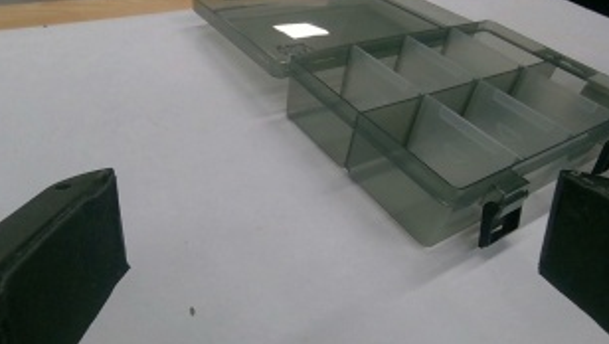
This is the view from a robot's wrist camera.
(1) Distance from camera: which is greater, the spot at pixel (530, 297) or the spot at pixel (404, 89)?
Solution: The spot at pixel (404, 89).
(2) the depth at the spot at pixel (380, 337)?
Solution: 173 mm.
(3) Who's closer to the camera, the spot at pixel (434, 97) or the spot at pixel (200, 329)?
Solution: The spot at pixel (200, 329).
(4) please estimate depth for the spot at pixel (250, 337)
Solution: 165 mm.
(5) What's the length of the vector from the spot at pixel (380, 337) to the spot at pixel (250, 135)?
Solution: 138 mm.
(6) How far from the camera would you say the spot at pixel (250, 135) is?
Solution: 258 mm.
